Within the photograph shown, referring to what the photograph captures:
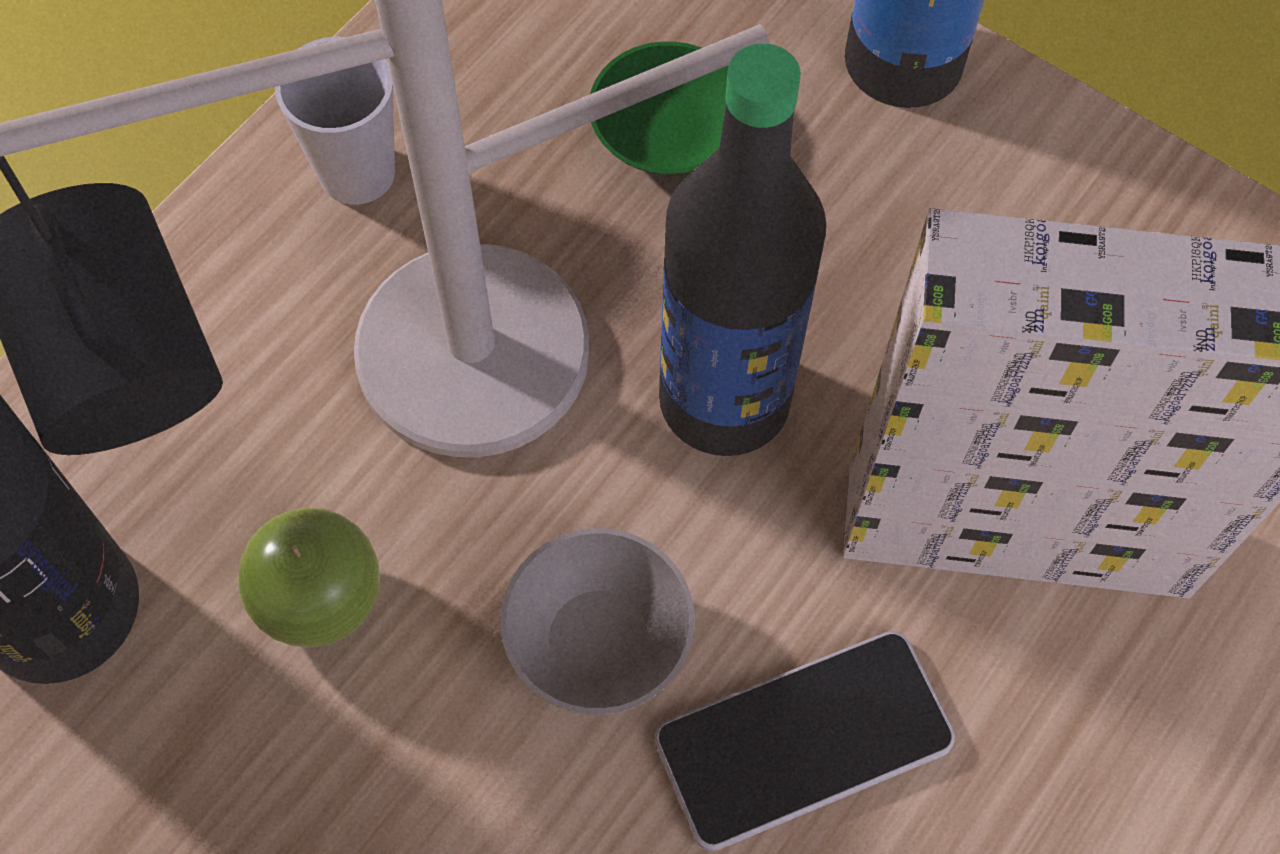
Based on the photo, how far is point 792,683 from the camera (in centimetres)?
87.1

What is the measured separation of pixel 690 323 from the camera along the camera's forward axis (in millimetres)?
813

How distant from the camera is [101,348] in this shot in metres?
0.73

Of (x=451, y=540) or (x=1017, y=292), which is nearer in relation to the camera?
(x=1017, y=292)

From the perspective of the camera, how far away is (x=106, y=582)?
842 millimetres

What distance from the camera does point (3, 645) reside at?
815mm

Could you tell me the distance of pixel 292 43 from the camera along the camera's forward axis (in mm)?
1869

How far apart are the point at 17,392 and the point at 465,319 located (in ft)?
0.89

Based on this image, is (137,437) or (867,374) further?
(867,374)

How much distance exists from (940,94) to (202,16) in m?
1.12

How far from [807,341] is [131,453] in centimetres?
39.1

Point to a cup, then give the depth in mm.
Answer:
(355, 148), 941 mm

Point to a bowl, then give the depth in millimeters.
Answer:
(597, 621), 889 millimeters

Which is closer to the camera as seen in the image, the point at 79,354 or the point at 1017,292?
the point at 1017,292

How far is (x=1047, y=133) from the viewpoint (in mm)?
1029

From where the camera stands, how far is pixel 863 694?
869mm

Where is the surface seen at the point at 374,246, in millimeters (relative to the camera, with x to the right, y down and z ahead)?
(-159, -108, 991)

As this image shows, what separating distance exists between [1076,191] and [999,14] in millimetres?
952

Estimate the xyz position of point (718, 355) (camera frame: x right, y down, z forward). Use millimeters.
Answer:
(39, -36, 826)
